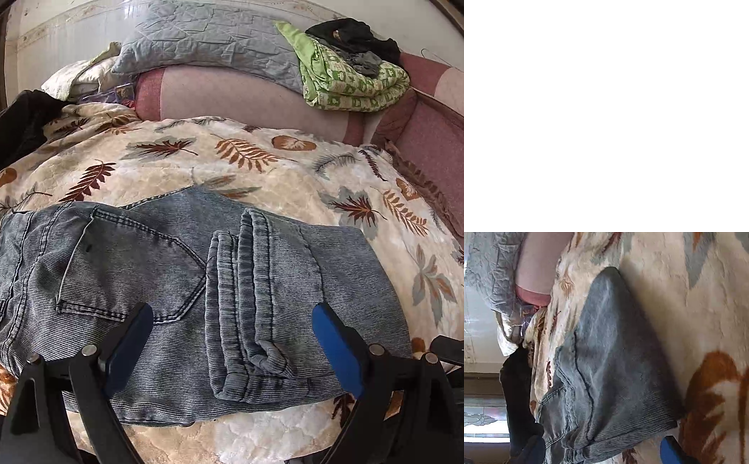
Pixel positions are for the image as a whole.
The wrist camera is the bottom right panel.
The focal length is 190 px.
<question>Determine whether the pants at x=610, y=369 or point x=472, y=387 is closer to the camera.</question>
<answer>The pants at x=610, y=369.</answer>
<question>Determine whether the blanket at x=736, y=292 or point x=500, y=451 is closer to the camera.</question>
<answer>The blanket at x=736, y=292.</answer>
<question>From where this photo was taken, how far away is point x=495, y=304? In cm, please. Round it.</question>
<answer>~76cm.</answer>
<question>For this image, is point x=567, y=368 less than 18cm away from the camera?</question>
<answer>No.</answer>
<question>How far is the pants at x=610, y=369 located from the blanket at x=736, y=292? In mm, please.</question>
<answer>~123mm.</answer>
